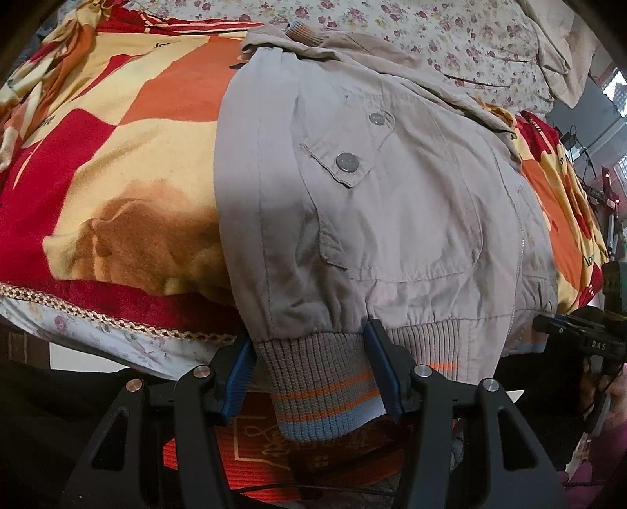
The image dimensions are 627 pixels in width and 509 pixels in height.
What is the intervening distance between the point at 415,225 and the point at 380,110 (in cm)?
11.7

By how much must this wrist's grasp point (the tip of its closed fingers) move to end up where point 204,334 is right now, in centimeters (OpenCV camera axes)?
(-6.6, 1.0, 0.2)

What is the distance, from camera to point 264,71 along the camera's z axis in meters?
0.151

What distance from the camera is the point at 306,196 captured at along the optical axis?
11.5 centimetres

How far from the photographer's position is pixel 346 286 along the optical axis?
0.111 m

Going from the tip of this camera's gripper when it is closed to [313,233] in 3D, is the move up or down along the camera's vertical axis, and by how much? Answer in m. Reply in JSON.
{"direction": "up", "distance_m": 0.048}

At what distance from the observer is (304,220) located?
0.365 feet

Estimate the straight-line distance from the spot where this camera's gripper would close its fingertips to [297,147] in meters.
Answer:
0.106

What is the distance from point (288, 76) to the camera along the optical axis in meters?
0.159

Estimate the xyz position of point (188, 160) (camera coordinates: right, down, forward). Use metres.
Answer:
(-0.078, -0.064, 0.126)

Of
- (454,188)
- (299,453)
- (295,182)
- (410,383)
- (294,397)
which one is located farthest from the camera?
(299,453)

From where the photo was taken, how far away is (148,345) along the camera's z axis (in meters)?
0.131

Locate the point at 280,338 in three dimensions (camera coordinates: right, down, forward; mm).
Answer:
(-13, 31, 95)

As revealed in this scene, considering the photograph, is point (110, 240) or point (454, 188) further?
point (454, 188)

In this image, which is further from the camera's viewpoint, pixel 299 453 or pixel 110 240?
pixel 299 453

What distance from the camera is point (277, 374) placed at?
0.094 meters

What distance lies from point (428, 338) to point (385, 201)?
84 millimetres

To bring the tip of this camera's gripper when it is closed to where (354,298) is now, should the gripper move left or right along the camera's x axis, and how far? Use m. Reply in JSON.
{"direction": "right", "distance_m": 0.019}

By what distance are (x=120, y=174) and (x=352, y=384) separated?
181 millimetres

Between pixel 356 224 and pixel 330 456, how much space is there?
1.732 feet

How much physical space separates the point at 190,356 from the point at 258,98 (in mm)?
181

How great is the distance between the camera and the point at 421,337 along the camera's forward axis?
4.62 inches

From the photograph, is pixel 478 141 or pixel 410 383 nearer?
pixel 410 383

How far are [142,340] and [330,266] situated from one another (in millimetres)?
136

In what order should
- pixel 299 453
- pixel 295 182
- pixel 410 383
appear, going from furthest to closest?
pixel 299 453 → pixel 295 182 → pixel 410 383

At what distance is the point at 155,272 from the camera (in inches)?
4.00

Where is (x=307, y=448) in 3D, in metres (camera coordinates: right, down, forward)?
(-0.014, 0.401, 0.408)
